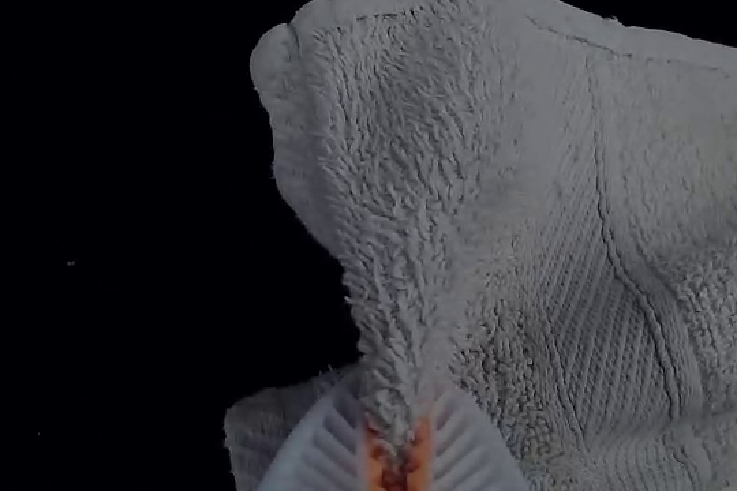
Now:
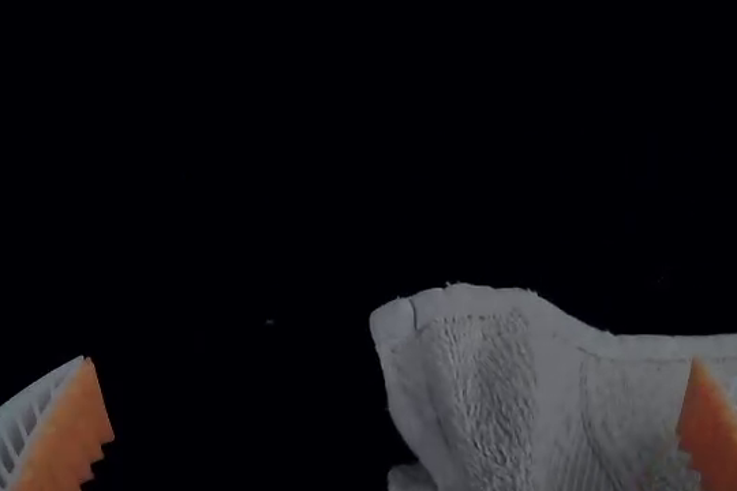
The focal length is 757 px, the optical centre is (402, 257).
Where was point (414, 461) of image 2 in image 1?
[278, 387]
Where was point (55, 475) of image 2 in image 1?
on the gripper
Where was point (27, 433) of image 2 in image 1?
on the gripper
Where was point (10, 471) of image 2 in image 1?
on the gripper
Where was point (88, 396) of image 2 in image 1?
on the gripper
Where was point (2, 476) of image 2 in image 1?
on the gripper
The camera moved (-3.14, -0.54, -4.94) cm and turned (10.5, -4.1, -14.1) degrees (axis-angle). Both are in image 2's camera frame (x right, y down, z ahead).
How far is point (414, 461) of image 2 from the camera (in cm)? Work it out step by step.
Same point in image 1: (278, 387)
Lens distortion: too large to triangulate
Depth by eye: about 21.9 cm
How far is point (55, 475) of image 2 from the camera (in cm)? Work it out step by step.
Same point in image 1: it moves with the camera, so can't triangulate
Depth by eye: about 9.9 cm
